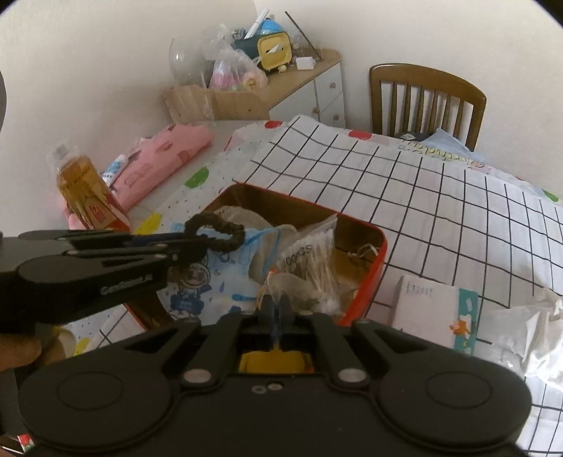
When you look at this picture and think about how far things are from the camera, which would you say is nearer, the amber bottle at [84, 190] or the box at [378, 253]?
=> the box
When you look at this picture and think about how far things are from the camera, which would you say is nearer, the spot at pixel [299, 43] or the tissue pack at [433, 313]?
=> the tissue pack at [433, 313]
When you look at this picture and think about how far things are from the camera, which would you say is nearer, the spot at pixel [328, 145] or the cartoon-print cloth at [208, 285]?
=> the cartoon-print cloth at [208, 285]
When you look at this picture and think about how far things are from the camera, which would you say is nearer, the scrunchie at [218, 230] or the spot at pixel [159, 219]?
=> the scrunchie at [218, 230]
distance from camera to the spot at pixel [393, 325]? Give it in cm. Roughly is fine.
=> approx. 20 cm
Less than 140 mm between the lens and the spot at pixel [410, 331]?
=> no
